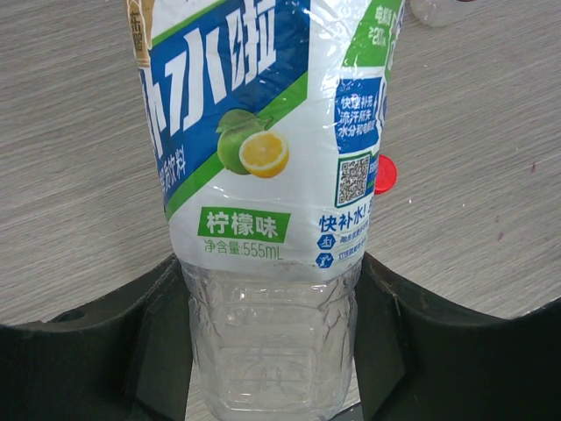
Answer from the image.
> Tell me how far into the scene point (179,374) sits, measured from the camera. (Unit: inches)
4.2 in or so.
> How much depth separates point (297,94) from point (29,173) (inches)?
6.6 in farther.
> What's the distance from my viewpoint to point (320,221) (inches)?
3.5 in, roughly.
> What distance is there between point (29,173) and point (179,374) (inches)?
It comes to 8.6 in.
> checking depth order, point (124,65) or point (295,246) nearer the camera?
Going with point (295,246).
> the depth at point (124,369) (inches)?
Roughly 2.8 in.
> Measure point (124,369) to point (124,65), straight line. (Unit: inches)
About 10.1 in.
